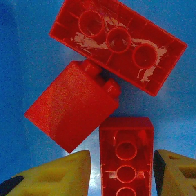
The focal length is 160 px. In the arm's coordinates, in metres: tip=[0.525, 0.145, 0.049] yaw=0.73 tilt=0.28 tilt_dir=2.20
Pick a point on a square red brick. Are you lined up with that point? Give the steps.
Square red brick: pixel (70, 108)
Spot straight below the gripper: (122, 156)
Gap right in the picture ≈ -0.026 m
Gap up in the picture ≈ 0.033 m
Picture right, in the arm's axes = (cos(yaw), sin(yaw)) = (cos(0.73), sin(0.73)) = (0.745, 0.667)
Picture up, in the arm's axes = (-sin(yaw), cos(yaw)) = (-0.667, 0.745)
Move = gap right × picture right + gap up × picture up = -0.026 × (0.745, 0.667) + 0.033 × (-0.667, 0.745) = (-0.041, 0.007) m
Goal = tip + move = (0.525, 0.145) + (-0.041, 0.007) = (0.484, 0.152) m
Length of the move = √((-0.041)² + 0.007²) = 0.042 m
Lined up (within 0.02 m)? 0.042 ≥ 0.02, so no
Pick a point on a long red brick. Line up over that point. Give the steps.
Long red brick: pixel (117, 45)
Spot straight below the gripper: (122, 156)
Gap right in the picture ≈ -0.001 m
Gap up in the picture ≈ 0.064 m
Picture right, in the arm's axes = (cos(yaw), sin(yaw)) = (cos(0.73), sin(0.73)) = (0.745, 0.667)
Picture up, in the arm's axes = (-sin(yaw), cos(yaw)) = (-0.667, 0.745)
Move = gap right × picture right + gap up × picture up = -0.001 × (0.745, 0.667) + 0.064 × (-0.667, 0.745) = (-0.043, 0.047) m
Goal = tip + move = (0.525, 0.145) + (-0.043, 0.047) = (0.482, 0.192) m
Length of the move = √((-0.043)² + 0.047²) = 0.064 m
Already lined up (within 0.02 m)? 0.064 ≥ 0.02, so no
